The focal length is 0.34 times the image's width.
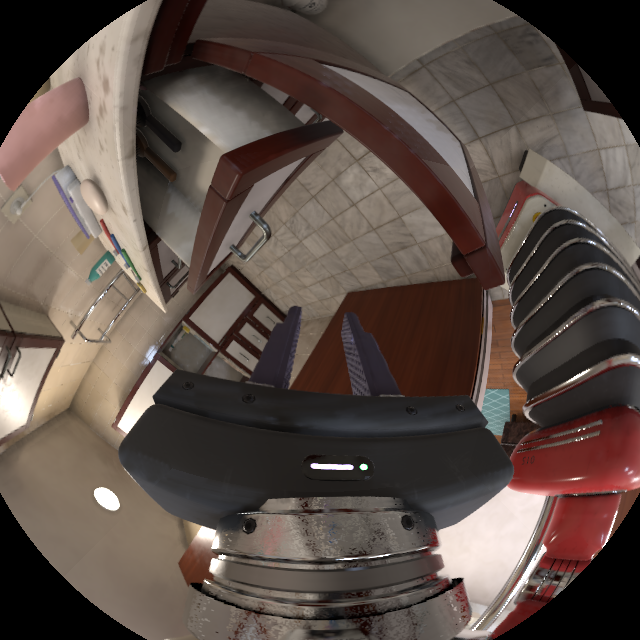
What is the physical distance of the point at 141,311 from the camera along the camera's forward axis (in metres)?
1.57

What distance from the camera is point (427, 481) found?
0.139 ft

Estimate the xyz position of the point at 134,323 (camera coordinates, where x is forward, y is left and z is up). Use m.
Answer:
(1.518, 1.716, -0.032)

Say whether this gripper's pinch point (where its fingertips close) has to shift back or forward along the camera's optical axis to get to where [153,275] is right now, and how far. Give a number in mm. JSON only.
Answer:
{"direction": "forward", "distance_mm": 174}

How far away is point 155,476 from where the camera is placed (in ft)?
0.11

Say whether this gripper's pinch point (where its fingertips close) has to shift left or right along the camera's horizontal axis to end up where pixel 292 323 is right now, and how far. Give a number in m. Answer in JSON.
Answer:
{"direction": "left", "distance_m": 0.022}

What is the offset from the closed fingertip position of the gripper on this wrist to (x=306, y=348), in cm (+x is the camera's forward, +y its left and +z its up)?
(144.7, 10.5, -21.6)

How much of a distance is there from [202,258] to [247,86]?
0.649ft

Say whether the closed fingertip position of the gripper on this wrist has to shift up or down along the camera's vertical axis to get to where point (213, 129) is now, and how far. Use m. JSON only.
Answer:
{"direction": "up", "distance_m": 0.141}

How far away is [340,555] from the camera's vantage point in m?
0.02

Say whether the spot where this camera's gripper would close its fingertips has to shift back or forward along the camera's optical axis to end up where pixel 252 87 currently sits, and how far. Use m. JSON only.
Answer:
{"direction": "back", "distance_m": 0.084}

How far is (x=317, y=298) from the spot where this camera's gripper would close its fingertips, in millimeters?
1457

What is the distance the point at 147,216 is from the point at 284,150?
34.8 cm

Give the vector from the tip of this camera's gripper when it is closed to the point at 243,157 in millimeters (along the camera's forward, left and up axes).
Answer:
(-111, 46, 95)

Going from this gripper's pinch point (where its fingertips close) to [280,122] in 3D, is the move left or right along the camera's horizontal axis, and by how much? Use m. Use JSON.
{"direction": "left", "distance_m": 0.038}

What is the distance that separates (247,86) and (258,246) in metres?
0.20

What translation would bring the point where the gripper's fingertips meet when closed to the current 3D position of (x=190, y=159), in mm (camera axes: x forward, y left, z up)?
(33, 210, 258)

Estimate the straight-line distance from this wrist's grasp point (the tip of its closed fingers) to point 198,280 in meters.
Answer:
0.20

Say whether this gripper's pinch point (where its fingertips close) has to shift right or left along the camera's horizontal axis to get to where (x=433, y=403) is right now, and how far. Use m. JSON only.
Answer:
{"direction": "right", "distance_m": 0.043}

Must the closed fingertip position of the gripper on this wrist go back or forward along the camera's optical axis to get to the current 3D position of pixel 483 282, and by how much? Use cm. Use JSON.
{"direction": "back", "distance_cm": 8.3}
